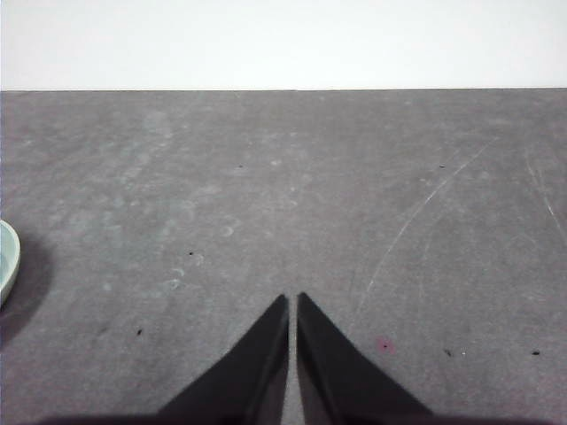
- Say which is more distant from the camera: the point at (272, 48) or the point at (214, 136).
- The point at (272, 48) is more distant.
- Does the camera see the point at (384, 23) at a greater distance than the point at (294, 212)?
- yes
- quick check: the point at (437, 165) or the point at (26, 41) closer to cam?
- Closer: the point at (437, 165)
- what is distance of the point at (137, 336) to the camera
Answer in centimetres.
- Roughly 26.2 centimetres.
- How far is the point at (214, 136) located from the point at (26, 41)? Answer in centimetres.
- About 41.1 centimetres, straight-line.
- Measure the point at (272, 48) to the point at (437, 165), straight line. Answer in centimetres.
- Roughly 36.2 centimetres in a straight line.
- How far is the point at (294, 212) to the point at (384, 23)? Answer in centimetres.
- Looks like 42.6 centimetres.
